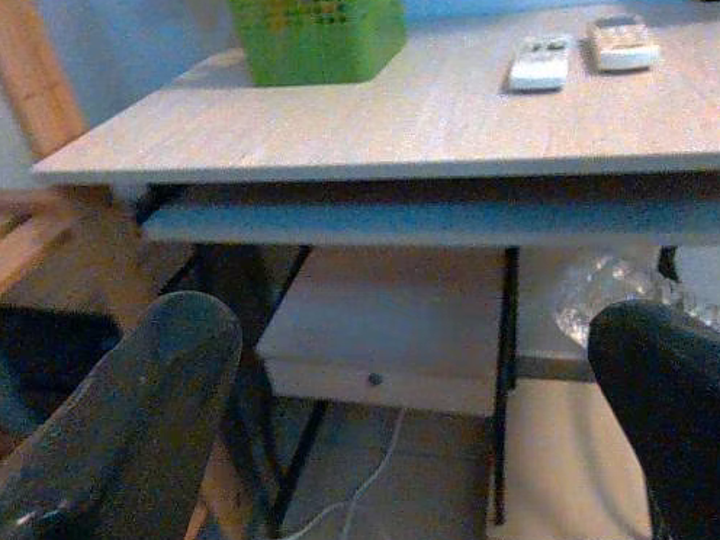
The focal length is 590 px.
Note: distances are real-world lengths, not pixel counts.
**Question:** Length of the straight line joining pixel <177, 430> and pixel <495, 369>?
**Answer:** 69.8 cm

**Question:** Length of the straight line joining pixel <263, 106> and pixel <719, 376>?
**Answer:** 55.0 cm

**Question:** Length of the straight line joining pixel <346, 160> and pixel <572, 482>?
**Answer:** 67.8 cm

